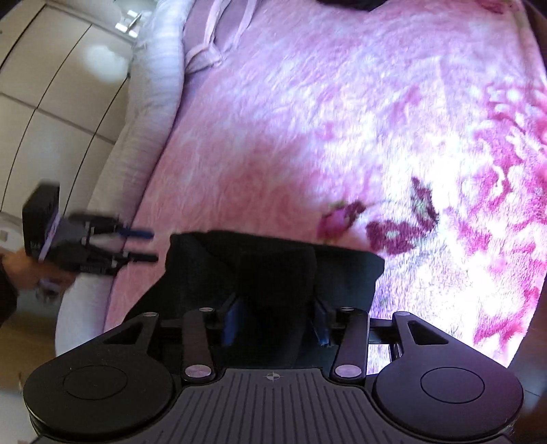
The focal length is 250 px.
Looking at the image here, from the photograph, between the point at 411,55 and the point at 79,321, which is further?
the point at 79,321

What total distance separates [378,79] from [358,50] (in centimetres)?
10.0

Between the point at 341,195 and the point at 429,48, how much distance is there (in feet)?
0.890

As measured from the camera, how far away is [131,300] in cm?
52.7

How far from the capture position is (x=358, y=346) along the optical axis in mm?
66

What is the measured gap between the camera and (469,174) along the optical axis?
0.596 ft

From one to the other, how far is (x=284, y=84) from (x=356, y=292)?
1.349ft

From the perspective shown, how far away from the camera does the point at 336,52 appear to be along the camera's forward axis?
0.351 metres

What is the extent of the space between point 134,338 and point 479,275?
0.770 feet

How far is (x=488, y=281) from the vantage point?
5.94 inches

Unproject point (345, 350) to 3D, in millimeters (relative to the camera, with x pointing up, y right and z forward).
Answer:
(-32, 20, 64)

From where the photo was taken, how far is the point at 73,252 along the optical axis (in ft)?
0.643

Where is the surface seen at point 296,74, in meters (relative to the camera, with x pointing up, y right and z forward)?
(0.305, 0.041, 0.402)

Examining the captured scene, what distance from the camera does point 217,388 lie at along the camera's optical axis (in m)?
0.048

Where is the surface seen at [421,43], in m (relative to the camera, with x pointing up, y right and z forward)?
(0.288, 0.217, 0.242)

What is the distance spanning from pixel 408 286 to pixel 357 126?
202 mm

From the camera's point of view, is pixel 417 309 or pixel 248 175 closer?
pixel 417 309

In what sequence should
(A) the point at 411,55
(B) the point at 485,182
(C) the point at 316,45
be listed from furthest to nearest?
(C) the point at 316,45 > (A) the point at 411,55 > (B) the point at 485,182

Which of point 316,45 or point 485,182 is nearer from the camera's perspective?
point 485,182

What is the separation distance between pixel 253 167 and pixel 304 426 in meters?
0.383

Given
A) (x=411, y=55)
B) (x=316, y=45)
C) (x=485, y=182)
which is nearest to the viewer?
(x=485, y=182)

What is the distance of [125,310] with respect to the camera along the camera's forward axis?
1.758 feet

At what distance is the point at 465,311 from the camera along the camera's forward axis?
6.19 inches
